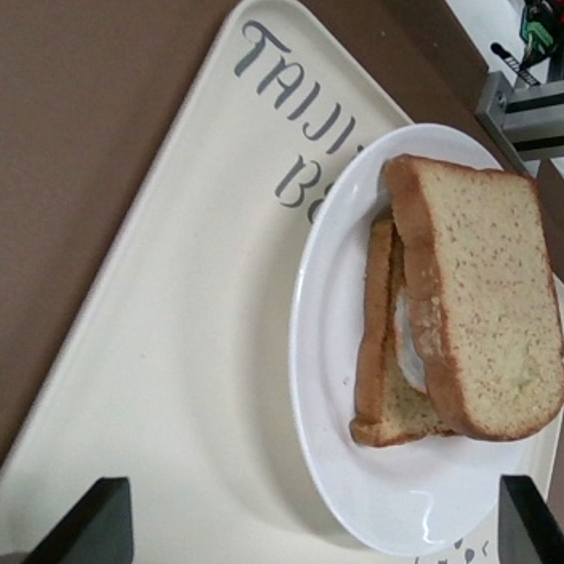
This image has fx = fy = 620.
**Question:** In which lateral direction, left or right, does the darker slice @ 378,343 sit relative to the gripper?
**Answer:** Right.

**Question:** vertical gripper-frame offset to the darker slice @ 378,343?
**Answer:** Up: 0.2 cm.

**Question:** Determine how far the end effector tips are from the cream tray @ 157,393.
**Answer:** About 10.5 cm.

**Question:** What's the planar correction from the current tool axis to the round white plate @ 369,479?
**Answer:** Right: 1.7 cm, down: 7.5 cm.

